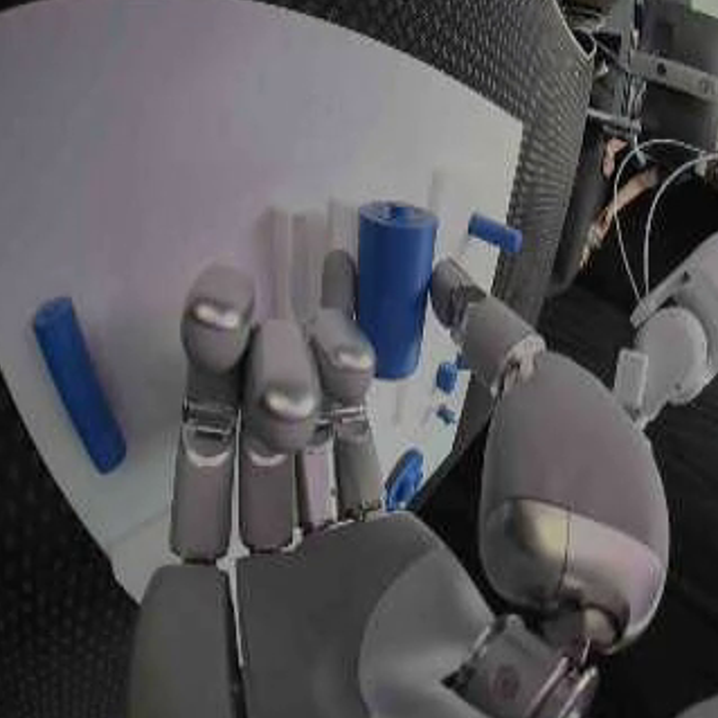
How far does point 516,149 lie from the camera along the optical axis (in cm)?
24.7

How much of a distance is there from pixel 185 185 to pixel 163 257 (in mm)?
21

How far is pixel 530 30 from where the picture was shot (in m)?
0.193

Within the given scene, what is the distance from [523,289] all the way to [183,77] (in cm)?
49.4

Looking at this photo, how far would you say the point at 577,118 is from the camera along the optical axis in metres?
0.382

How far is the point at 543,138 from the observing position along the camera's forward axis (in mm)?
299

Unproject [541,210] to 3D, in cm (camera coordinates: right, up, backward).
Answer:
(27.0, 17.7, -37.8)

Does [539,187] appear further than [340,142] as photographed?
Yes

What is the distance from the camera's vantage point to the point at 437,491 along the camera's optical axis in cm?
50.3

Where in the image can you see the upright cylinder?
(392, 280)

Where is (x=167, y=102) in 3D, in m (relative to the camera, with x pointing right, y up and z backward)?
(-0.063, 0.064, -0.073)

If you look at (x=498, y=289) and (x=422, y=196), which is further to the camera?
(x=498, y=289)

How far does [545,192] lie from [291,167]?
0.419 metres

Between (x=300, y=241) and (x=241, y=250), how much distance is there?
0.028 meters

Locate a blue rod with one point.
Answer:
(79, 379)

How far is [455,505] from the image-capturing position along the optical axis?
19.40 inches

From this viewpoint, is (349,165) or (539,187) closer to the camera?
(349,165)

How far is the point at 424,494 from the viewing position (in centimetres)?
44.3

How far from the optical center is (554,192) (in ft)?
1.328
